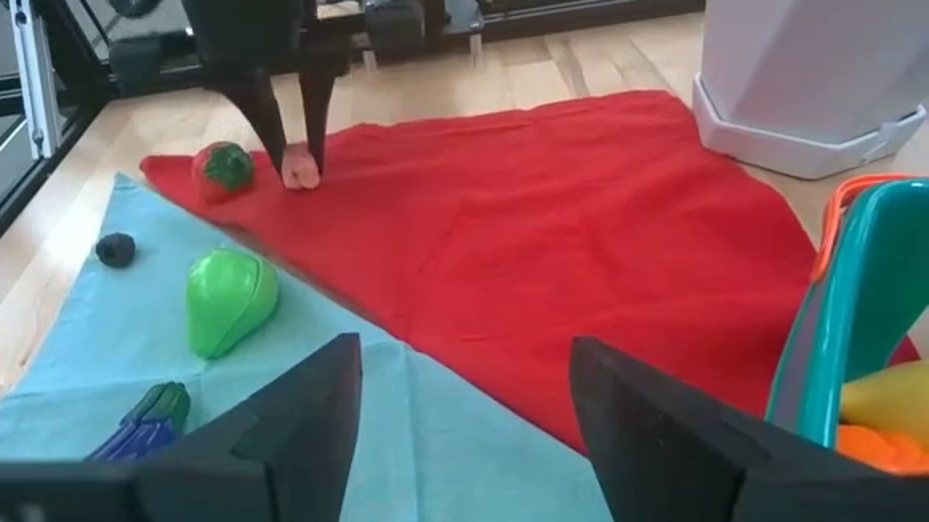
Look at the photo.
| the dark berry located at (x=114, y=247) L-R distance from jaws | 21.7 cm left |
| the dark berry located at (x=114, y=247) depth value | 35.4 cm |
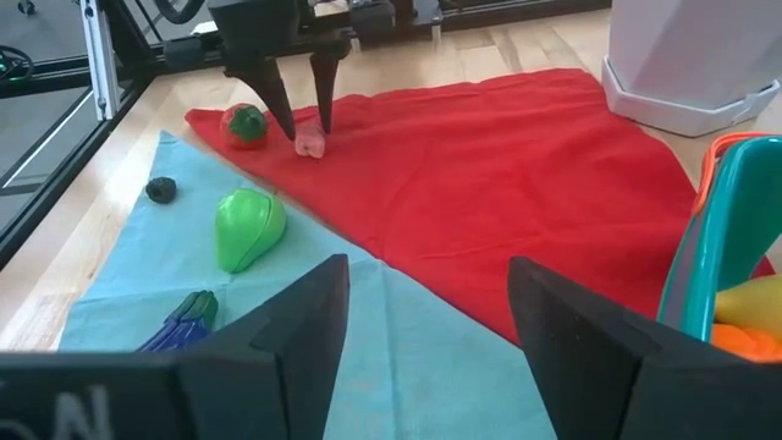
| the red tomato located at (x=246, y=126) L-R distance from jaws | 14.9 cm left |
| the red tomato located at (x=246, y=126) depth value | 37.9 cm |
